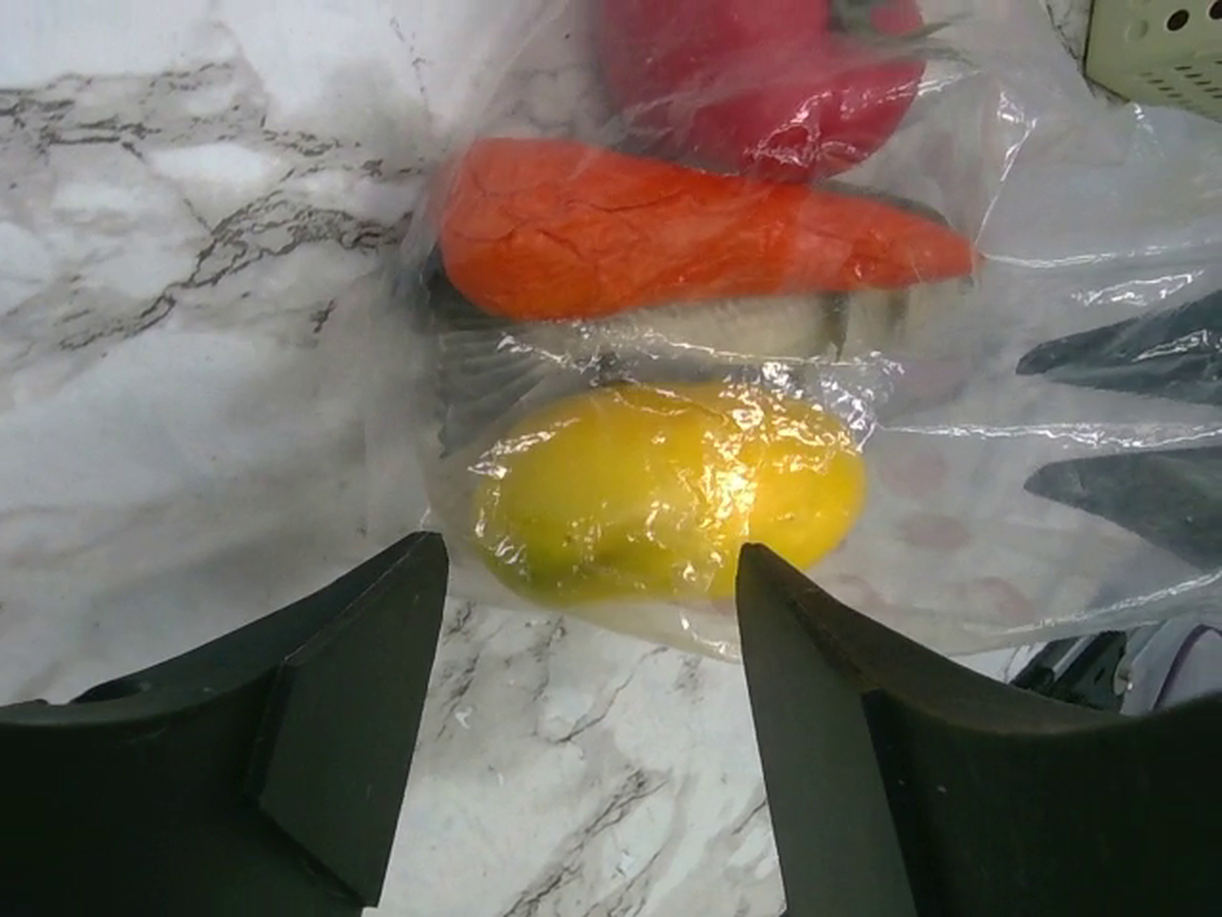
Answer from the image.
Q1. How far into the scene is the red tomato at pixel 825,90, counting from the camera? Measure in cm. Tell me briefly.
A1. Around 17.2 cm.

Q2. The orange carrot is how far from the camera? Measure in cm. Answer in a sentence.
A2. It's about 15.6 cm away.

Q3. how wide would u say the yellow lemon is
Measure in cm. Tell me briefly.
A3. 4.8 cm or so.

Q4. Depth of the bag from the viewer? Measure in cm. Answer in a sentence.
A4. It's 17.8 cm away.

